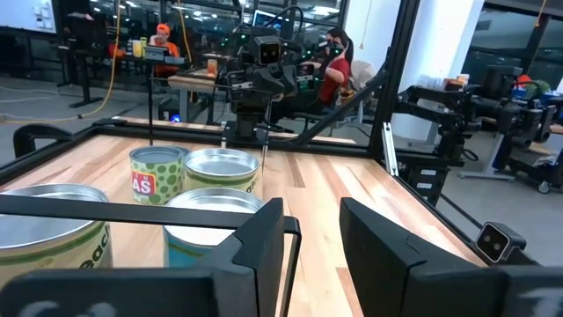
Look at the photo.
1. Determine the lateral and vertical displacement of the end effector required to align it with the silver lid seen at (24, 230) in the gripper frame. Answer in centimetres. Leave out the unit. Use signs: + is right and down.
[-13.9, 2.4]
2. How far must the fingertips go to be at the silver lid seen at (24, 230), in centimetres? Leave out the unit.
14.3
